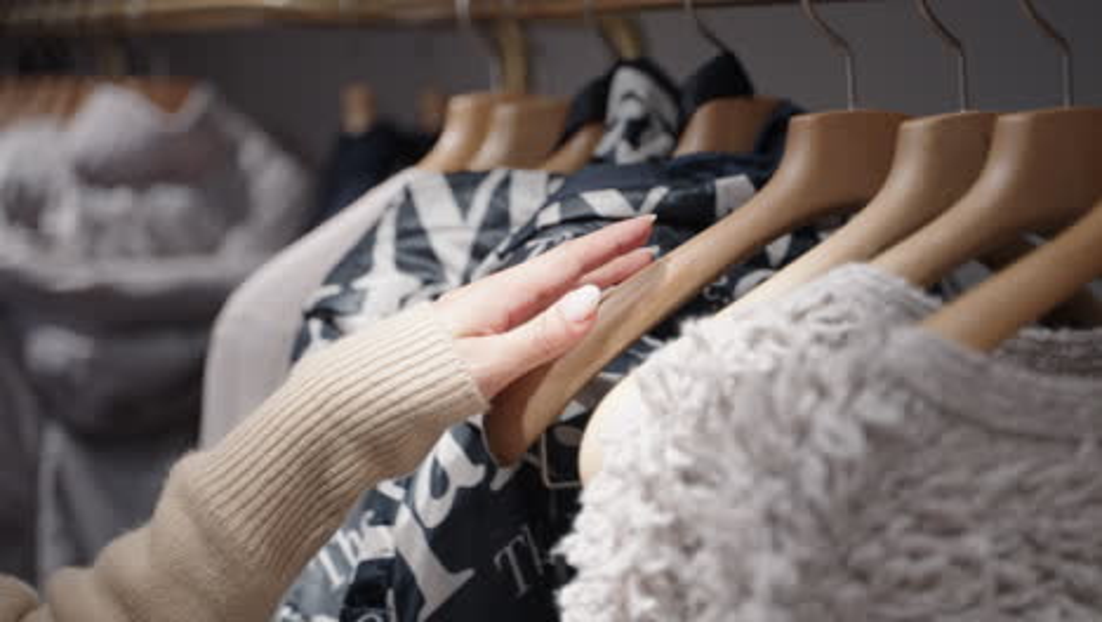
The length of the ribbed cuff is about 0.16 m.
